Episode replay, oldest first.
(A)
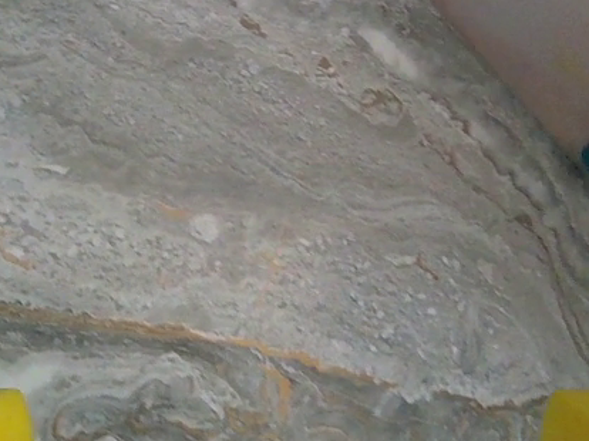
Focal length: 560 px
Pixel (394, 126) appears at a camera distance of 23.8 centimeters.
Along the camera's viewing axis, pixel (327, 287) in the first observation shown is 21.3 centimeters out.
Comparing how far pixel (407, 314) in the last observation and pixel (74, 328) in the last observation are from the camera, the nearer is pixel (74, 328) in the last observation.
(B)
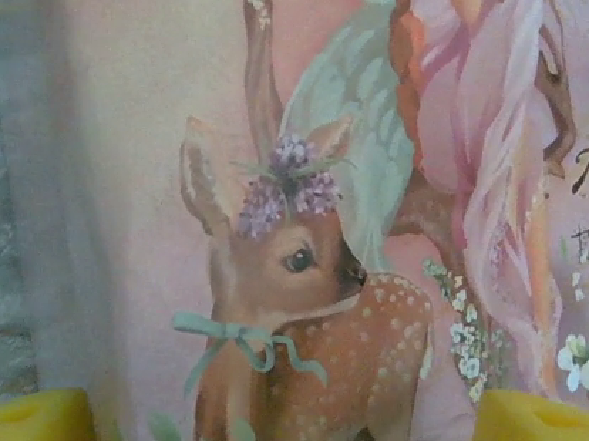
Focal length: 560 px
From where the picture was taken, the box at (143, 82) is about 7.1 centimeters away.
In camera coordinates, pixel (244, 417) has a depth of 8.0 centimeters.
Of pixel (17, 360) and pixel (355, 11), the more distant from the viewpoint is pixel (17, 360).
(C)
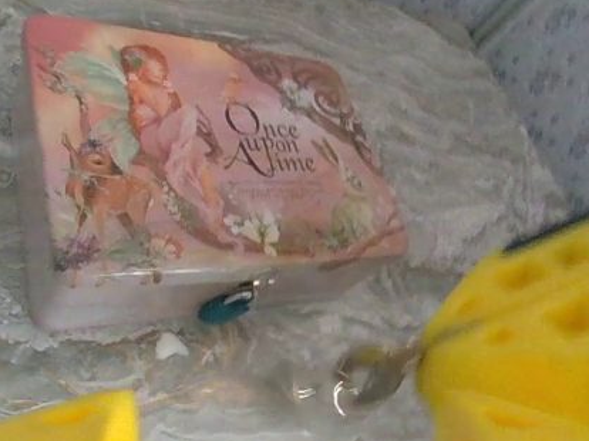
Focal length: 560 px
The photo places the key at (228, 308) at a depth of 35.4 centimeters.
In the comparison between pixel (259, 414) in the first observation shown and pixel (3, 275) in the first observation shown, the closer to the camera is pixel (3, 275) in the first observation shown.
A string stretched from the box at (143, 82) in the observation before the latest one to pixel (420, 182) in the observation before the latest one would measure 5.1 centimeters.
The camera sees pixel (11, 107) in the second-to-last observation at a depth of 13.7 centimeters.
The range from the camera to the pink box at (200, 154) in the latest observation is 34.5 centimeters.
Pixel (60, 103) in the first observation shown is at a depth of 18.3 centimeters.
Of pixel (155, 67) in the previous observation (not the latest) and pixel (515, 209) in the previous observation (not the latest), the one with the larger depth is pixel (515, 209) in the previous observation (not the latest).
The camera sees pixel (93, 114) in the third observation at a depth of 31.6 centimeters.
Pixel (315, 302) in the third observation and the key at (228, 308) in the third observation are 10.7 centimeters apart.
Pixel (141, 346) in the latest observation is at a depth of 35.4 centimeters.
